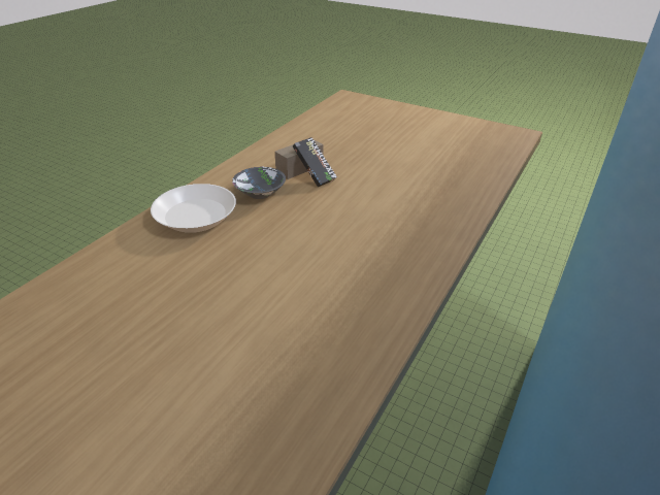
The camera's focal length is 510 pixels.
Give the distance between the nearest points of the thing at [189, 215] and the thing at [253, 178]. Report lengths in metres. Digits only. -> 0.013
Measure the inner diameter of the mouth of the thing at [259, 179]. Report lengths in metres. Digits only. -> 0.090
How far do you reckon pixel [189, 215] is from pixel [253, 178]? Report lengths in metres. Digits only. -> 0.152
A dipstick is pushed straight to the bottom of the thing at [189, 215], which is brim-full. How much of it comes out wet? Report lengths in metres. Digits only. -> 0.020
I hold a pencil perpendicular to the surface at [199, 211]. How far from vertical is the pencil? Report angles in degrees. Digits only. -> 0
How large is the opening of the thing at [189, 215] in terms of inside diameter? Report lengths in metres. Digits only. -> 0.141
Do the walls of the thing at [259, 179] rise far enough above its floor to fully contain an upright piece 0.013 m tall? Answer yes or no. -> Yes
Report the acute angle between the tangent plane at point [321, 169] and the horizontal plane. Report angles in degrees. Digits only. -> 37
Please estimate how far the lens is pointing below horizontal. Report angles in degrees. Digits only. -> 37
